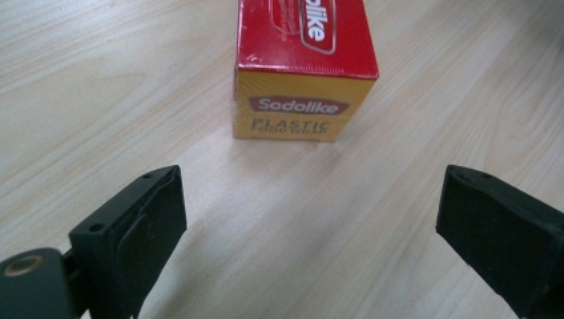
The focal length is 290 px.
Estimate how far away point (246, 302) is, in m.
0.12
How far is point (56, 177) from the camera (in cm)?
12.2
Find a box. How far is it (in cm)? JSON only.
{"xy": [306, 67], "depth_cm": 10.2}
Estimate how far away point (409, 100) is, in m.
0.17
